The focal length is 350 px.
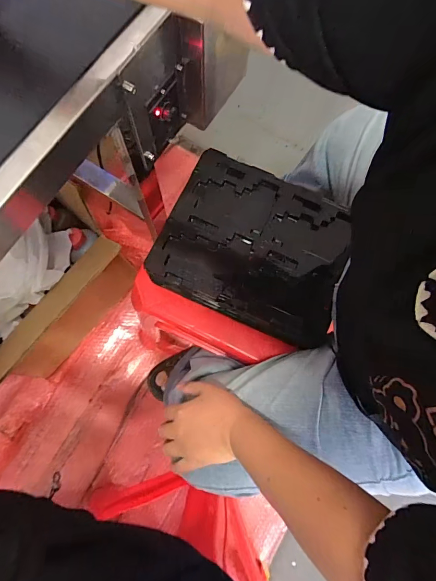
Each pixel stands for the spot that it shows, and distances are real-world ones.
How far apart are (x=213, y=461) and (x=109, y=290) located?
624 mm

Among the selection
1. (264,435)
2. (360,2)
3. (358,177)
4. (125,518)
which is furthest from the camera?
(125,518)

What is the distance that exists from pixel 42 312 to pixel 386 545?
0.637 m

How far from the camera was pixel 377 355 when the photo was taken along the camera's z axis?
41.4 centimetres

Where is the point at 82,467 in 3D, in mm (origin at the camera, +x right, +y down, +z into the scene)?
(-353, 461, 908)

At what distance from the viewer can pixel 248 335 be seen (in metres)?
0.562

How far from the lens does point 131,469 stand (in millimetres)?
928

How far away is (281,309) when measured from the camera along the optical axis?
1.647 ft

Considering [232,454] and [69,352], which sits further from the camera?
[69,352]

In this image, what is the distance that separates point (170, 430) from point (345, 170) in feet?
1.669

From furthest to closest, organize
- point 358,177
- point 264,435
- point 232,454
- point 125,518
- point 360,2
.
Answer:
point 125,518 → point 358,177 → point 232,454 → point 264,435 → point 360,2

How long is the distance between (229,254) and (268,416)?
232 millimetres

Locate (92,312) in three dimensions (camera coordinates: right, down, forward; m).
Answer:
(-0.341, 0.059, 0.942)

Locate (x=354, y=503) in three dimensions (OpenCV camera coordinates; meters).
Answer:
(0.114, 0.177, 0.290)

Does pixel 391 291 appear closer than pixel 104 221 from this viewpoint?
Yes

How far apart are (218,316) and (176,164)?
74.7 cm

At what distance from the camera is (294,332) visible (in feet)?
1.615

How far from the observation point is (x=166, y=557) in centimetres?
44.1

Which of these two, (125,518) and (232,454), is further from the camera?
(125,518)

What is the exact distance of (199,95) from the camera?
48.7 centimetres

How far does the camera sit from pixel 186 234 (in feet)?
1.696

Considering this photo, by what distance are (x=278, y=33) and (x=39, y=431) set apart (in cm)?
105.5

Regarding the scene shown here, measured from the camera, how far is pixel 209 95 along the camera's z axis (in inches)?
19.18
